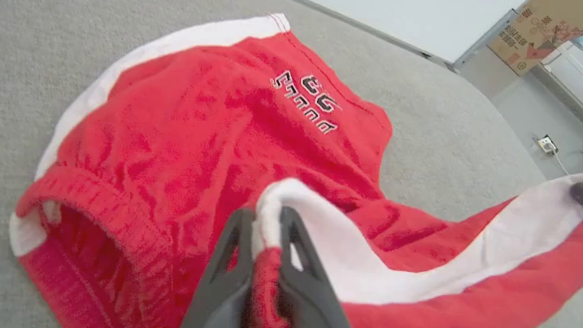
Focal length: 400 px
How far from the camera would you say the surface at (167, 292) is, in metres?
Somewhere near 0.145 metres.
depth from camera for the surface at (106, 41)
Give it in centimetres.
23.3 centimetres from the camera.
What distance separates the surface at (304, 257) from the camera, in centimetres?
9.4 centimetres, roughly.
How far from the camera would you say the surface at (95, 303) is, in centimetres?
Estimated at 14.6 centimetres.
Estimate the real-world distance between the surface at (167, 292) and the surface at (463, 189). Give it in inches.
My estimate is 13.2 inches.
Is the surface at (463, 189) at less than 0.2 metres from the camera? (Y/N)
N
